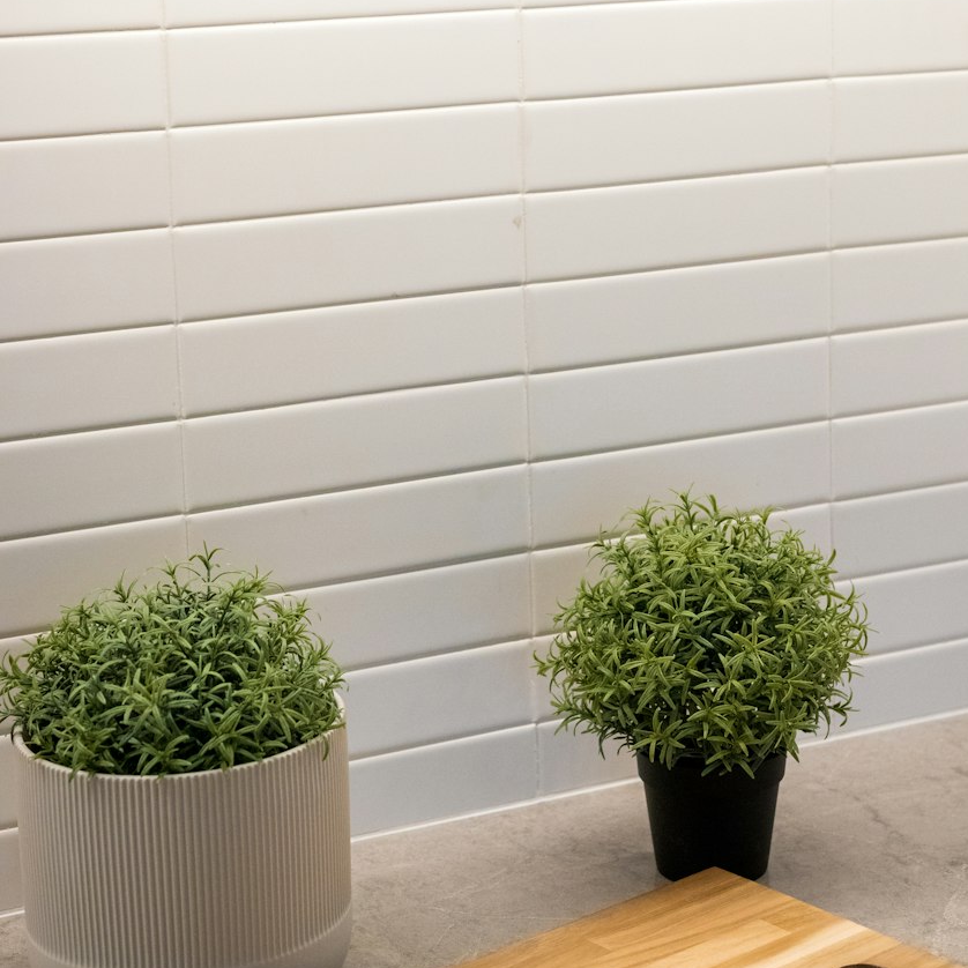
How far into the scene is the black plastic pot located at (710, 816), counting from the camera? (Unit: feet)
~4.8 feet

which is deeper the spot at (565, 820) or the white ribbed ceramic pot located at (187, 892)
The spot at (565, 820)

From where this photo was taken, how far away is the potted plant located at (705, 670)? (Unit: feet)
~4.7 feet

How far back from the lens is the spot at (320, 305)? (Unit: feet)
~4.9 feet

